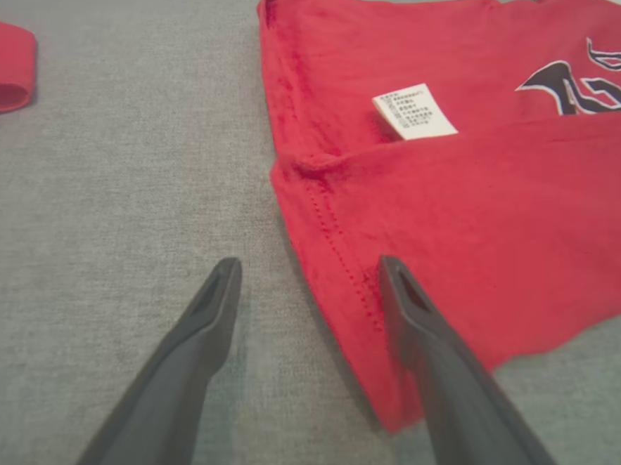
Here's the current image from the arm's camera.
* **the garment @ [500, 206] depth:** 12.9 centimeters.
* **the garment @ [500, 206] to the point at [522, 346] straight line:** 5.2 centimeters.
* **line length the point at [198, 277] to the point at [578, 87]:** 21.7 centimeters.
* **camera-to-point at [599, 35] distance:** 22.3 centimeters.
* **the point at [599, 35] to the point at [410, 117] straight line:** 19.0 centimeters.
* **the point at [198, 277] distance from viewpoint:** 12.1 centimeters.
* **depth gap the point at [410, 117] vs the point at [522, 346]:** 4.1 centimeters.
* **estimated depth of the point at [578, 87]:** 18.3 centimeters.
